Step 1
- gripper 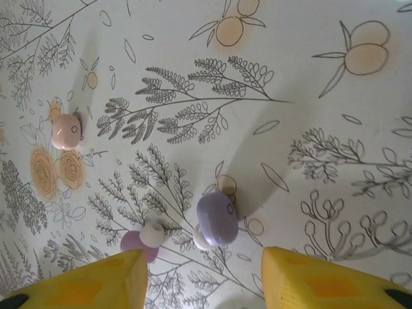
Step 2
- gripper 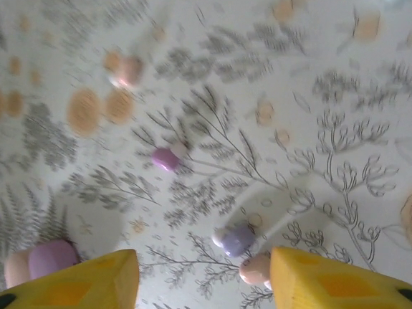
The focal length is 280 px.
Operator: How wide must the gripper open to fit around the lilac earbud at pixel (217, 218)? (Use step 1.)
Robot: 0.015 metres
